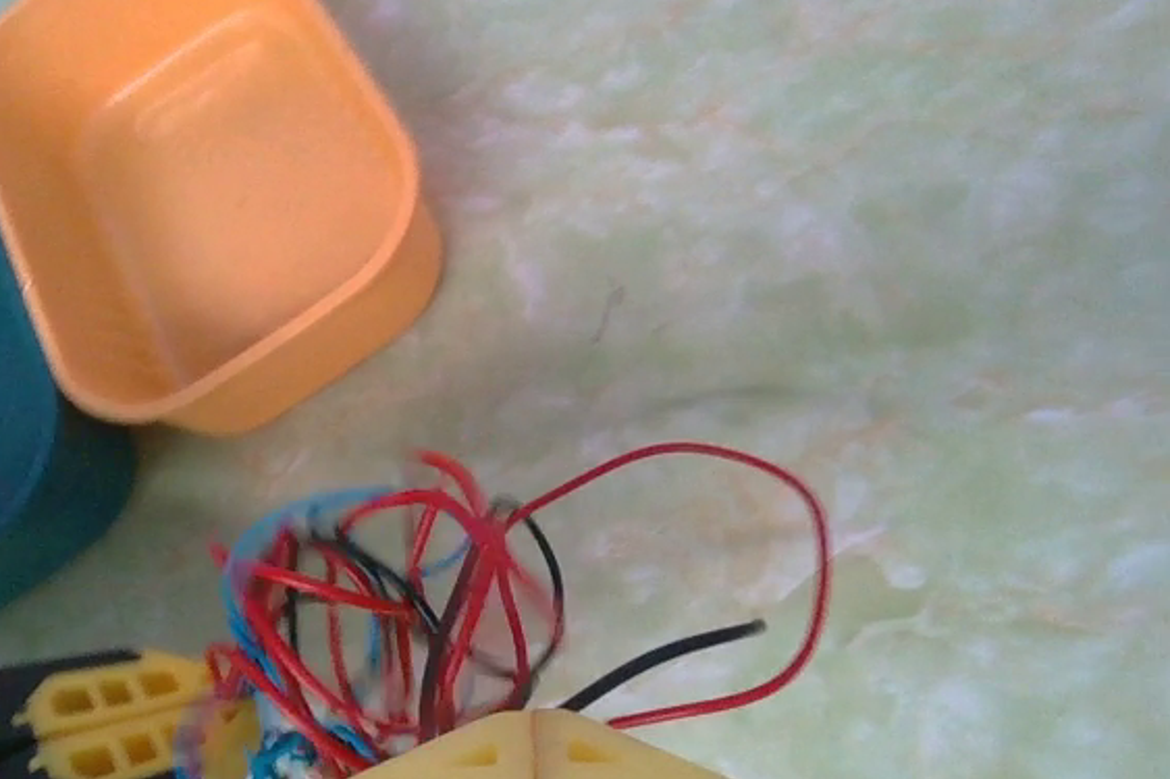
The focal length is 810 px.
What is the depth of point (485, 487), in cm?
32.4
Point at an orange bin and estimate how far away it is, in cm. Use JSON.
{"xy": [196, 165], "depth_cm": 40.4}
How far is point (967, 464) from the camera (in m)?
0.28
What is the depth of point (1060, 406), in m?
0.28
